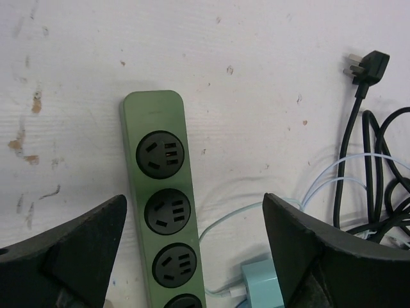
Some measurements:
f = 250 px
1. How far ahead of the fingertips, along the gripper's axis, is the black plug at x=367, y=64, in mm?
Close to 186 millimeters.
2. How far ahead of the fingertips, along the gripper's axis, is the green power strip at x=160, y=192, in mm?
Close to 25 millimeters.
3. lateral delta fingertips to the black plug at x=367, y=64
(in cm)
My estimate is 19.2 centimeters to the right.
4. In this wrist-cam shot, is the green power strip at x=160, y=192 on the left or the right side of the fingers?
I'd say left.
